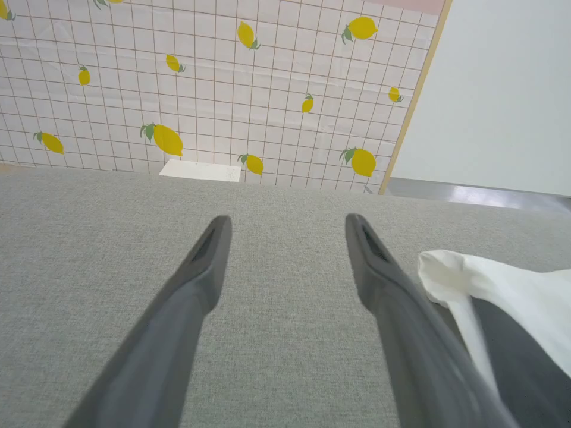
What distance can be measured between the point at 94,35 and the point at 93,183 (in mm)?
568

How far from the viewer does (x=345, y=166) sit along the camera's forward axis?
0.911m

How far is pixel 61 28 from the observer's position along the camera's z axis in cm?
65.4

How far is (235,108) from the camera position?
2.598 feet

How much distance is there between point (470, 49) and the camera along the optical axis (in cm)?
89.6

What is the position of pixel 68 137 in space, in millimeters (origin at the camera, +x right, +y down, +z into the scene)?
(-636, -225, 816)

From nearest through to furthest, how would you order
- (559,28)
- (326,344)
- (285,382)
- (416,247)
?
1. (285,382)
2. (326,344)
3. (416,247)
4. (559,28)

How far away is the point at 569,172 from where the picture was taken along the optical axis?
1.177 metres

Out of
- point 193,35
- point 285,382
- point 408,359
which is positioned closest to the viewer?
point 408,359

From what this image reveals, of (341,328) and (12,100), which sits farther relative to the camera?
(12,100)

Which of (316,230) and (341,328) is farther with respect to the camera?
(316,230)

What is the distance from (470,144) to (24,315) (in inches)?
50.58

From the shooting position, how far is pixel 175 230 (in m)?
0.284

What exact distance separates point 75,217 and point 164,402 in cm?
29.2

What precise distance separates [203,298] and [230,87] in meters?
0.776

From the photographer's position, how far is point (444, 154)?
3.616 ft

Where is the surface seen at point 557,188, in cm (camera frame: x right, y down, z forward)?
(114.7, -10.6, 122.1)

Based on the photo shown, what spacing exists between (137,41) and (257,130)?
0.369 metres

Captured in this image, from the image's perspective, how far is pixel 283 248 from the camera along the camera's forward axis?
28.0 cm

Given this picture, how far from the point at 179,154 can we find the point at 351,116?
51.6cm

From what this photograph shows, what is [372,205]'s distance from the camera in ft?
1.241

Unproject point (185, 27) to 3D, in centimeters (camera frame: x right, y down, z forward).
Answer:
(-24.1, -45.0, 67.3)
